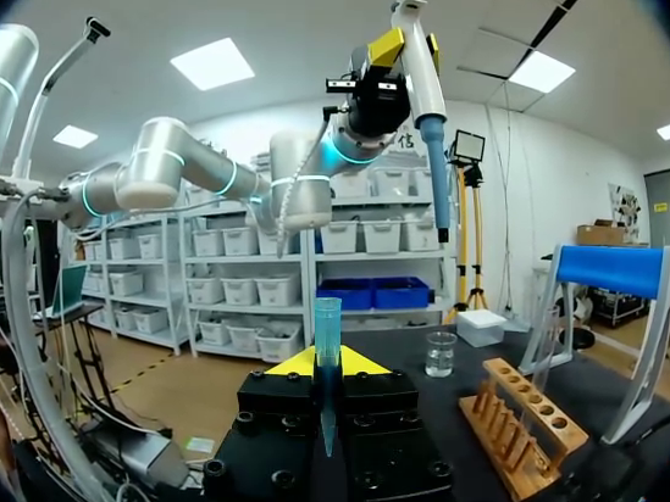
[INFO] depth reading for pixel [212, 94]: 2.12 meters.
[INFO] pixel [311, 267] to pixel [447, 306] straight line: 1.11 meters.
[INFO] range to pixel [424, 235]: 1.82 meters.
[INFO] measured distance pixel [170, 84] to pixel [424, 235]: 2.73 meters.
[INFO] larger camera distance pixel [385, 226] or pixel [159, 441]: Pixel [385, 226].
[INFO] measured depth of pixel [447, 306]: 1.87 meters.
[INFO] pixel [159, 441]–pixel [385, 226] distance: 1.82 meters.
